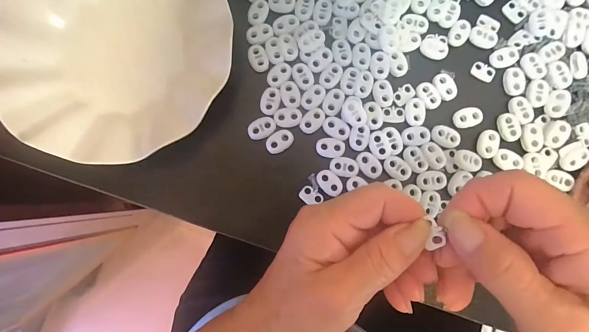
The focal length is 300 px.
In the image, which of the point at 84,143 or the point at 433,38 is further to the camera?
the point at 433,38

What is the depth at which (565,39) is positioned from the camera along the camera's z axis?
24.7 centimetres

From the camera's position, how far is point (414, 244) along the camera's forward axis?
0.159 metres

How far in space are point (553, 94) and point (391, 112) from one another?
12.9 centimetres

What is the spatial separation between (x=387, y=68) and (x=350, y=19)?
0.052m

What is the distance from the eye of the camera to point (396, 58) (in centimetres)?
24.6

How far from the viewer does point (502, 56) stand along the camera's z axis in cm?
24.6

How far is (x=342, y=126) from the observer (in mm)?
241

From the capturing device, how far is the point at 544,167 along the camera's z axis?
0.235 metres

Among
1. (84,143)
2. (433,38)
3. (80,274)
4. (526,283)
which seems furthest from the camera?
(80,274)

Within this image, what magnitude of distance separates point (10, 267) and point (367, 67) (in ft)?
2.327

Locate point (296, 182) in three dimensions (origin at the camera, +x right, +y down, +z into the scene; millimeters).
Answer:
(1, 13, 247)

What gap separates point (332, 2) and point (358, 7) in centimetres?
2.2

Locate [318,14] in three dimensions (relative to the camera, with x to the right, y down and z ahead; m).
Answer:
(0.020, -0.126, 0.251)

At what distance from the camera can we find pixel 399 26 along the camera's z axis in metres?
0.246

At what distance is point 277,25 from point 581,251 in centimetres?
23.7

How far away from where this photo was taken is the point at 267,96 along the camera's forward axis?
0.242 meters

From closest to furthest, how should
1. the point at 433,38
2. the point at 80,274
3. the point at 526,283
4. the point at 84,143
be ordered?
the point at 526,283 → the point at 84,143 → the point at 433,38 → the point at 80,274

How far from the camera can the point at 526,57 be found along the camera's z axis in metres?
0.247

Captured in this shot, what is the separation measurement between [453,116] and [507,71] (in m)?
0.059

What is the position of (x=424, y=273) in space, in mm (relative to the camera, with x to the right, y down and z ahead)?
(74, 61, 172)

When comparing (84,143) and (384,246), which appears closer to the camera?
(384,246)

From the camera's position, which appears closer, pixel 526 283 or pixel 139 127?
pixel 526 283
